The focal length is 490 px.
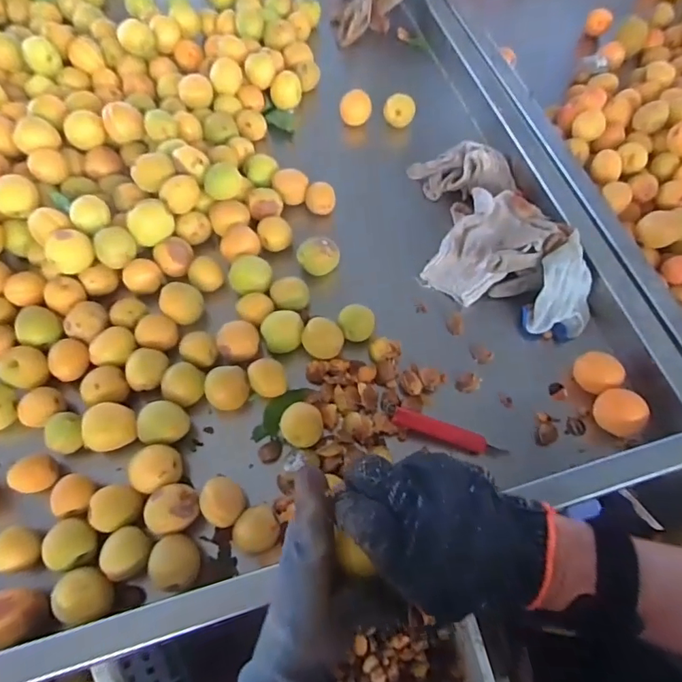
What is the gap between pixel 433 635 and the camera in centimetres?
75.0

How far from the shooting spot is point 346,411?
0.50m

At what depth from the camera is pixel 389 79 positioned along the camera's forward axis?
0.87m

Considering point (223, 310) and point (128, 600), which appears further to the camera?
point (223, 310)

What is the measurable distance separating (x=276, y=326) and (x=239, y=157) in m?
0.26

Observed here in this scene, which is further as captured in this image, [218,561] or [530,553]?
[218,561]

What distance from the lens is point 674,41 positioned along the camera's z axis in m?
0.81

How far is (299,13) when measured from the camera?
2.576 ft

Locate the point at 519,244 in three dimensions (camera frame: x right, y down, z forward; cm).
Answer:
(20.0, -10.8, 55.1)

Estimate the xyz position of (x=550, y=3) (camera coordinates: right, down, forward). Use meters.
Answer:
(0.459, -0.740, 1.080)

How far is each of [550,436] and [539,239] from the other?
8.49 inches

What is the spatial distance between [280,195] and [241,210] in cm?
5.6

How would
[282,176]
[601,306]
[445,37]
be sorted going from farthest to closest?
1. [445,37]
2. [282,176]
3. [601,306]

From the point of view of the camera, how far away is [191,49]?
734 mm

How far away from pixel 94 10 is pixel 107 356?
0.62m

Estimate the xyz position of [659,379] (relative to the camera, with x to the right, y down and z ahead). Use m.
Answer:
(0.315, 0.038, 0.488)

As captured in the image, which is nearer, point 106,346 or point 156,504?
point 156,504

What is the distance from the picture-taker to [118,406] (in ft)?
1.53

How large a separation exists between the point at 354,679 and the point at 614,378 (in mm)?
557

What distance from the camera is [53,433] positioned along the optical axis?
0.46 metres

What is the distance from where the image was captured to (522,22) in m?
1.08

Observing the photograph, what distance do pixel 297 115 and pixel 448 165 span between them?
25.5cm

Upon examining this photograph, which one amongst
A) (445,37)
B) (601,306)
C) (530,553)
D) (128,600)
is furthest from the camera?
(445,37)
